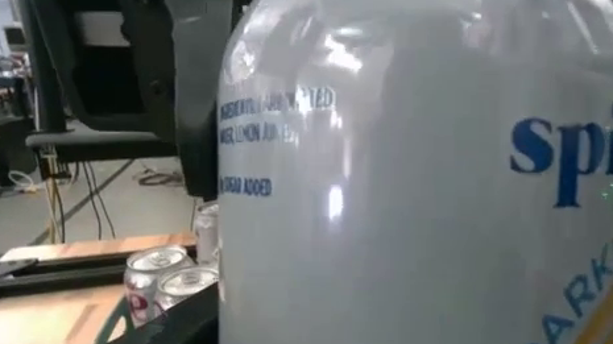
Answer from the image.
If an object at the centre and the silver can near (160, 260) were listed from right to left, would the silver can near (160, 260) be listed before or after the centre object?
A) before
B) after
B
In a selfie-style mirrored version of this photo, is the white can near (433, 114) on the left side?
A) yes
B) no
A
A vertical partition drawn in the image halfway between the silver can near (160, 260) and the white can near (433, 114) splits the picture in two. Which part holds the silver can near (160, 260): right or left?
A) left
B) right
A
In a depth visualization where nearer surfaces are drawn brighter, which would appear darker, the white can near (433, 114) or the silver can near (160, 260)?
A) the silver can
B) the white can
A
If a ripple spread out evenly in all directions from the camera, which object would it pass second, the silver can near (160, 260) or the white can near (433, 114)?
A) the silver can
B) the white can
A
Printing this photo line by line beginning at the top, would the silver can near (160, 260) start printing later than the white can near (433, 114)?
A) no
B) yes
B
